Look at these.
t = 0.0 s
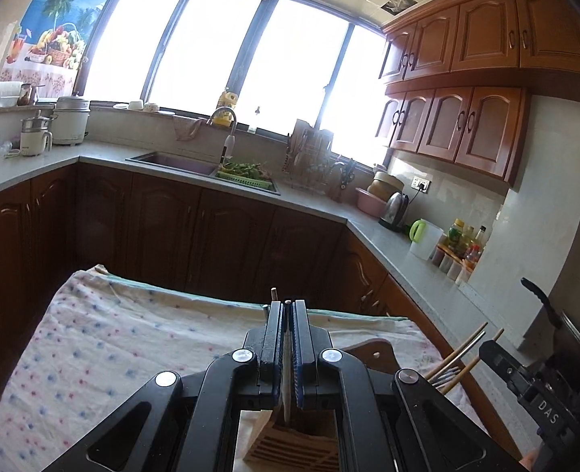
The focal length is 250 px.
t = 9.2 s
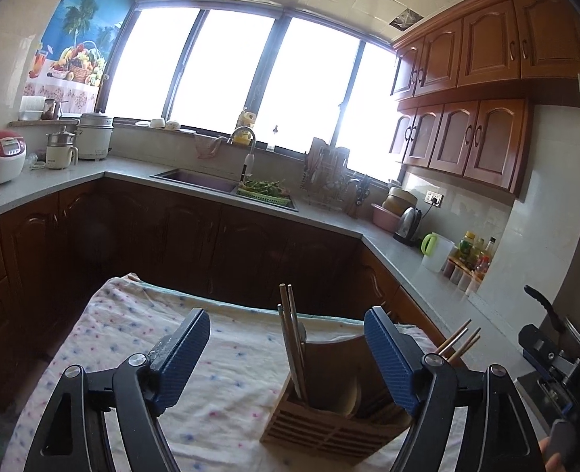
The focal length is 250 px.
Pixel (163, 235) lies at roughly 117 centimeters from the camera.
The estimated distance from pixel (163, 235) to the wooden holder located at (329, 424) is 121 centimeters.
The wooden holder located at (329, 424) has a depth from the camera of 20 centimeters.
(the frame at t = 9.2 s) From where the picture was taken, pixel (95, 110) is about 142 centimeters away.
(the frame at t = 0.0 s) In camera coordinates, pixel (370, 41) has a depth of 150 centimeters.
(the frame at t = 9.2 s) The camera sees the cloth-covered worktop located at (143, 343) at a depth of 32 centimeters.
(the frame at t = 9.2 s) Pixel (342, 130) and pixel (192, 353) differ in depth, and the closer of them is pixel (192, 353).
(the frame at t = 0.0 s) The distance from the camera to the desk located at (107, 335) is 27 centimeters.
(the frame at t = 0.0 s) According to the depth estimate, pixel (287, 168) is 147 centimeters from the camera.
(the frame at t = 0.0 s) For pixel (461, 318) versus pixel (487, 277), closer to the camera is pixel (461, 318).
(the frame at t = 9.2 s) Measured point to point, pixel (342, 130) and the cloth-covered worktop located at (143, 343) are 188 centimeters apart.
